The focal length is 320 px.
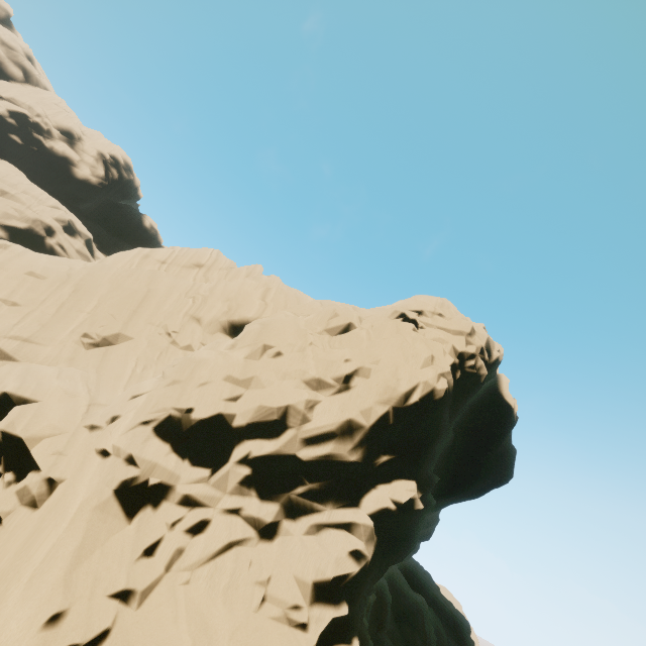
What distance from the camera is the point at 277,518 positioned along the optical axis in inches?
448

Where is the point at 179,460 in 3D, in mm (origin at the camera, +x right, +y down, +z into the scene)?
(-5271, 5049, 11836)

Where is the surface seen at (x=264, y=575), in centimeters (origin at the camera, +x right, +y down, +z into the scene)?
(-185, 807, 1031)

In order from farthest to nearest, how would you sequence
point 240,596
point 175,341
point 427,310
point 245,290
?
1. point 245,290
2. point 175,341
3. point 427,310
4. point 240,596

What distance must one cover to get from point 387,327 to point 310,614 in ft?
36.2

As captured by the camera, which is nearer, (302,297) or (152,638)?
(152,638)

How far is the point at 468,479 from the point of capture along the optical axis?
1688 centimetres

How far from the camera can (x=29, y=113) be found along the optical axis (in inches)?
2542

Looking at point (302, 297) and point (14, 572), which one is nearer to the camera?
point (14, 572)

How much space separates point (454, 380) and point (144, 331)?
18.2m

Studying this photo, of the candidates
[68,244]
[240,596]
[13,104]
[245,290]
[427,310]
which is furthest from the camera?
[13,104]

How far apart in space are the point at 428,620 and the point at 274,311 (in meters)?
30.3

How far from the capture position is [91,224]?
2945 inches

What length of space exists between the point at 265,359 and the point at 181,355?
8066mm

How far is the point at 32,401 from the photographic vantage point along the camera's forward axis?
39.8ft

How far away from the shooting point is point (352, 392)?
42.0ft

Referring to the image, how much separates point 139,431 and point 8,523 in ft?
13.9

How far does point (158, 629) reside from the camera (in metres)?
8.80

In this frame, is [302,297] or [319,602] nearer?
[319,602]

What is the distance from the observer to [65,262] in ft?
84.3

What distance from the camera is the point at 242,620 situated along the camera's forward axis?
31.1 ft

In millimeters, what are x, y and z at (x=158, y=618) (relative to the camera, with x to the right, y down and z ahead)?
(-4622, 8319, 9102)

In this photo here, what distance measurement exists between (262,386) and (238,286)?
1313 centimetres
